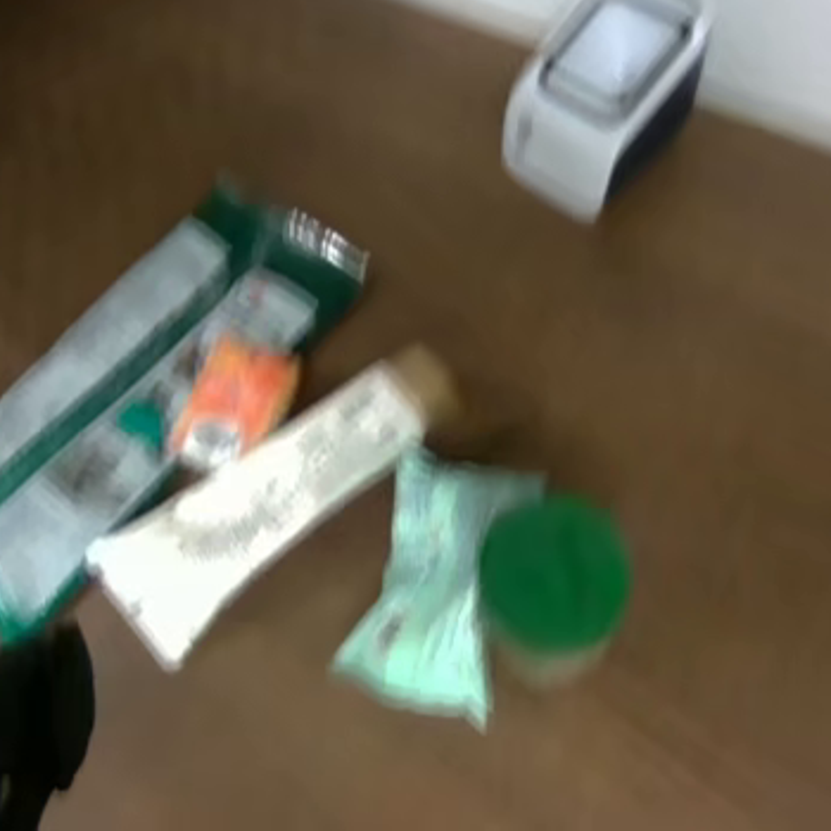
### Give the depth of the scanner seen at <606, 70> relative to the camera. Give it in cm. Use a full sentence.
The scanner seen at <606, 70> lies at roughly 49.2 cm from the camera.

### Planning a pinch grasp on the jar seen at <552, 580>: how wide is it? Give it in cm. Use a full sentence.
The physical width of the jar seen at <552, 580> comes out to 6.3 cm.

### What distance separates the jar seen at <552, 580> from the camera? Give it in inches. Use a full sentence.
The jar seen at <552, 580> lies at roughly 12.9 in from the camera.

